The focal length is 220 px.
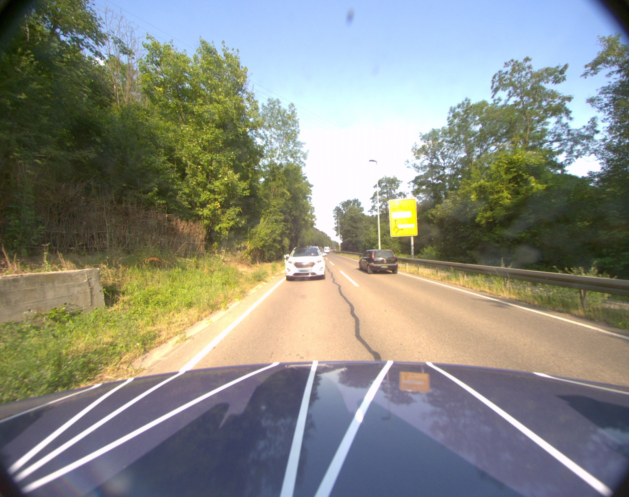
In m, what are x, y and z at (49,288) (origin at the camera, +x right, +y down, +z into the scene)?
(-4.70, 0.66, 3.90)

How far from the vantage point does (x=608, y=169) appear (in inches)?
644

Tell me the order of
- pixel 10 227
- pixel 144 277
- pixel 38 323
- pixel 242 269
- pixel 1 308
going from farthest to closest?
pixel 242 269 > pixel 144 277 > pixel 10 227 > pixel 38 323 > pixel 1 308

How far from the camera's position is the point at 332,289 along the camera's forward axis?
8977 mm

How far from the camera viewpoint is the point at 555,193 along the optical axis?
9.01m

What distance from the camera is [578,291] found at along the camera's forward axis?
494 cm

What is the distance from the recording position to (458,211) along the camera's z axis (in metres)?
15.4

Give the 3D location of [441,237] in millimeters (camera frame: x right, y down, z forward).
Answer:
(9017, -963, 15877)

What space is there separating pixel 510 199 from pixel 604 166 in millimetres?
13839

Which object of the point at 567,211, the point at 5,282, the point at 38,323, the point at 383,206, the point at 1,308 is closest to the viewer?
the point at 1,308

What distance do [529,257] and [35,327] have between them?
17184mm

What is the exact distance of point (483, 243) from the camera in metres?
12.6

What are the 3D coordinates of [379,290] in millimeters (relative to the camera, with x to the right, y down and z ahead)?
(2450, 1508, 8439)

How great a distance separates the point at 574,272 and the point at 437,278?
5497mm

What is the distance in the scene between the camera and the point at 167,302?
5913 mm

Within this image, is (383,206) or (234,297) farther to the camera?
(383,206)

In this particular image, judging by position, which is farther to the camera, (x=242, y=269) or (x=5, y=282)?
(x=242, y=269)

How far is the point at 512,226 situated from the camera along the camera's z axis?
10.8m

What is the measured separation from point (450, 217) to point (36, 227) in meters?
18.6

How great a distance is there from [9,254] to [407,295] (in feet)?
33.1

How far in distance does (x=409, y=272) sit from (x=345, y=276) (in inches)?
165

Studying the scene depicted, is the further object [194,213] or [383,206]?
[383,206]

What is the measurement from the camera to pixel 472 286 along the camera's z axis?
8267 millimetres
